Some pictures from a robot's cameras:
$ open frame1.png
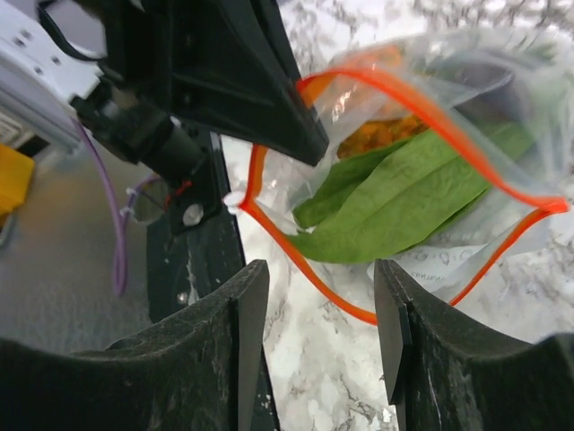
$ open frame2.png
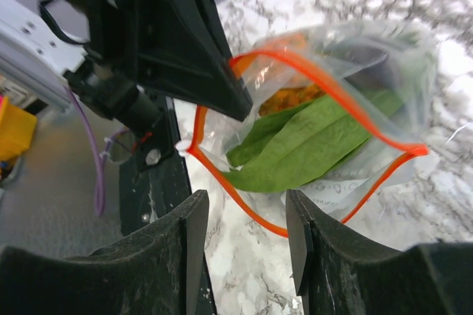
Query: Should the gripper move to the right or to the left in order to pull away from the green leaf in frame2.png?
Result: left
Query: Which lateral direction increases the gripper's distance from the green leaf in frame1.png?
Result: left
